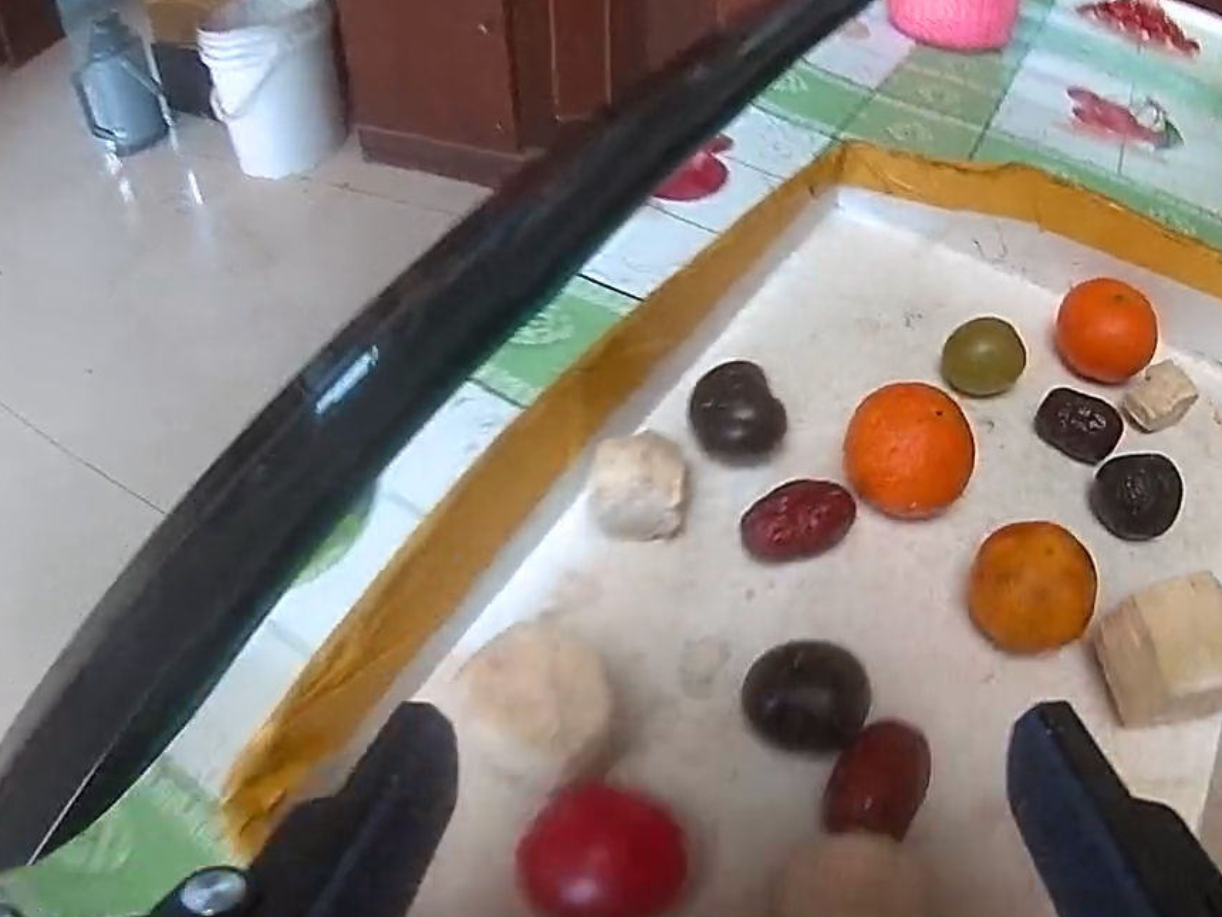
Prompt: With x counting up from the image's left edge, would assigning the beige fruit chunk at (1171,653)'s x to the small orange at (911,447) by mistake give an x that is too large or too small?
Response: too large

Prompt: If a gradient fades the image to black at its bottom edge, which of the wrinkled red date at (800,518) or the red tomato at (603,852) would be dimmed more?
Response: the red tomato

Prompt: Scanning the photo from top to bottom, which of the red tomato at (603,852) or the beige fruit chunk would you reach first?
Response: the beige fruit chunk

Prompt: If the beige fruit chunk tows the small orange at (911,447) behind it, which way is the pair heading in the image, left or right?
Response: right

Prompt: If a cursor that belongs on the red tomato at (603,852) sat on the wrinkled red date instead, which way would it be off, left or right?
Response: right

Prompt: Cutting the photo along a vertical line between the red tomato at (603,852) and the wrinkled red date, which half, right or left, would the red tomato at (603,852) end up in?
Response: left

